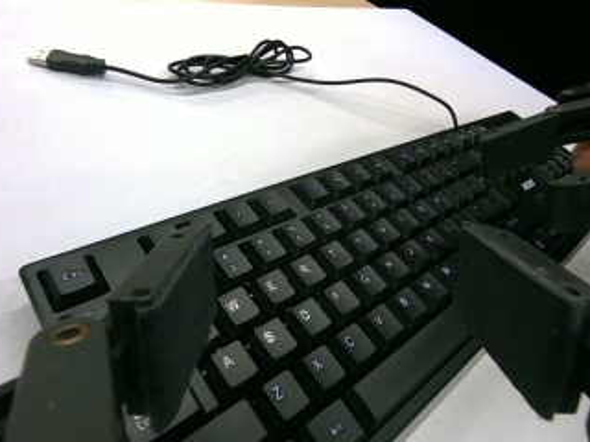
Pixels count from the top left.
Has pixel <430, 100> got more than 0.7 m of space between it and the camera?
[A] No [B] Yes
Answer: [A] No
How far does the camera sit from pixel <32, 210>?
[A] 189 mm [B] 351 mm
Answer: [A] 189 mm
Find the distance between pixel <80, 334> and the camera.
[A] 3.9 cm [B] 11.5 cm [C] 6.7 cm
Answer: [C] 6.7 cm
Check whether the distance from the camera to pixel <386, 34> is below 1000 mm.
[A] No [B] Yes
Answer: [B] Yes
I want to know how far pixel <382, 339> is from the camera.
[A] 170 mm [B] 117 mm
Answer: [A] 170 mm
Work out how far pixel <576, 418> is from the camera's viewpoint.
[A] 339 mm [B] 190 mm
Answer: [B] 190 mm
